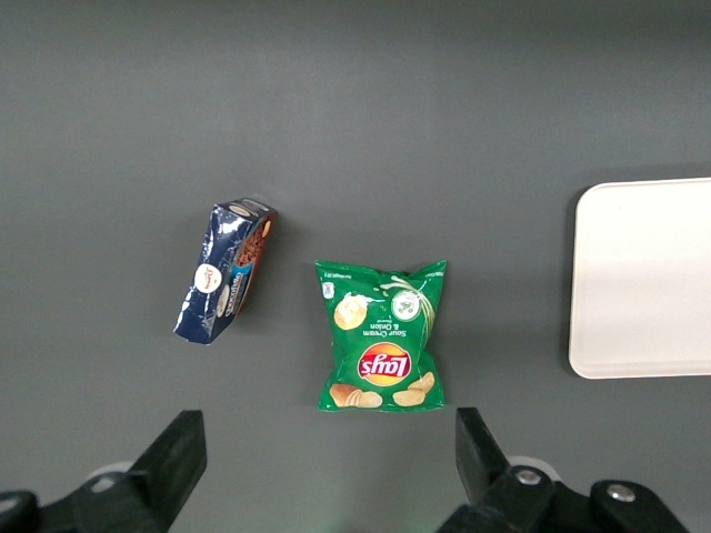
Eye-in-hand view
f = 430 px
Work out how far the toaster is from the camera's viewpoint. no toaster visible
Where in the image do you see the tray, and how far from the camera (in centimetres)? <646, 278>, 55.2 centimetres
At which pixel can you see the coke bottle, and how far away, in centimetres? no coke bottle in view
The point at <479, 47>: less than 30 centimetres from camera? no
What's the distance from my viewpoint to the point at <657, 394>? roughly 59.0 centimetres
